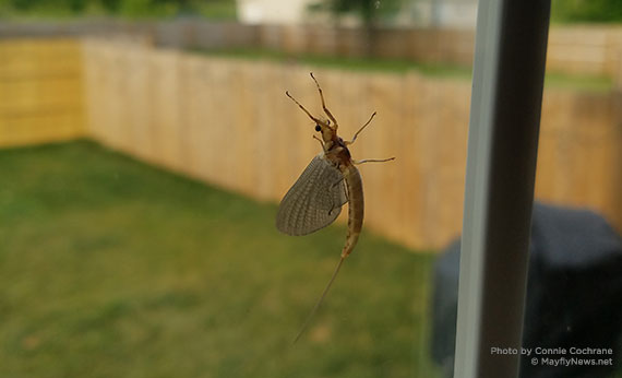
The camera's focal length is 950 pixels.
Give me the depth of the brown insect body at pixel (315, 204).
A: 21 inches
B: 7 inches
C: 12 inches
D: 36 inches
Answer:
B
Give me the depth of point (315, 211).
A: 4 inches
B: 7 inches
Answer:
B
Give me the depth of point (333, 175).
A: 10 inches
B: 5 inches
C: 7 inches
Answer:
C
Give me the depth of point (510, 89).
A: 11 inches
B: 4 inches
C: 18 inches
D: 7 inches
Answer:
D
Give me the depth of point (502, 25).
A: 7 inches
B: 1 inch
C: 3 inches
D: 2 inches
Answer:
A
